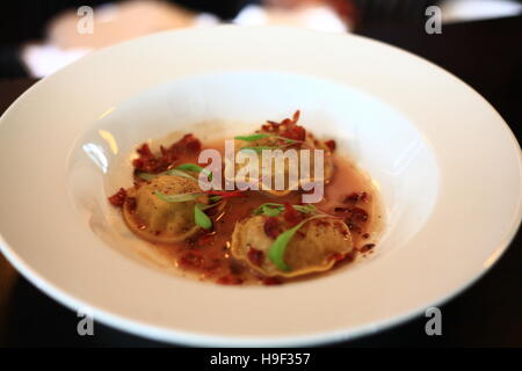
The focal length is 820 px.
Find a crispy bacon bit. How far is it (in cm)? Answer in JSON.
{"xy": [353, 213], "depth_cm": 42.1}
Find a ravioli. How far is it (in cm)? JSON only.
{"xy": [298, 249], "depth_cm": 37.7}
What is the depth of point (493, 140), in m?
0.40
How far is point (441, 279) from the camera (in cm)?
32.7
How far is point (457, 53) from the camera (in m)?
0.54
